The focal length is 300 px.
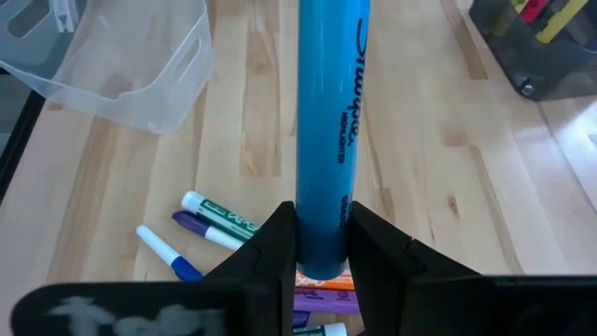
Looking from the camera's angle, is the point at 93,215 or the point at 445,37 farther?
the point at 445,37

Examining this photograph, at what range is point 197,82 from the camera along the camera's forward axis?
345 millimetres

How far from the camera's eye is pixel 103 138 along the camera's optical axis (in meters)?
0.33

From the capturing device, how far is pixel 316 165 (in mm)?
82

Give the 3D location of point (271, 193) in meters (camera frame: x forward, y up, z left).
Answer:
(0.304, -0.028, 0.024)

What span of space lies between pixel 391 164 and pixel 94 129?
0.33 m

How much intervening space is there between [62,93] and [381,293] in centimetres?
36.9

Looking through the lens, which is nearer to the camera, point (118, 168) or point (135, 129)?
point (118, 168)

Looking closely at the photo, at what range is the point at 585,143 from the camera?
33.8cm

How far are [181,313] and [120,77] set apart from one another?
15.99 inches

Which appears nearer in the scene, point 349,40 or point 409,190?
point 349,40

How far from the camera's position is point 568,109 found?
0.36 metres

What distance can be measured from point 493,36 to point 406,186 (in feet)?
0.82

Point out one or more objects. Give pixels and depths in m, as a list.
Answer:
- barrel (331, 112): 0.075 m

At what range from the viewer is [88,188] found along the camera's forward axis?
303 millimetres

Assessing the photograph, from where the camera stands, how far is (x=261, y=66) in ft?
1.25

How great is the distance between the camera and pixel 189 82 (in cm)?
32.7

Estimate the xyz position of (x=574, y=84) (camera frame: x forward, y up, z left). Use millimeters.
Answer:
(339, 91, -313)
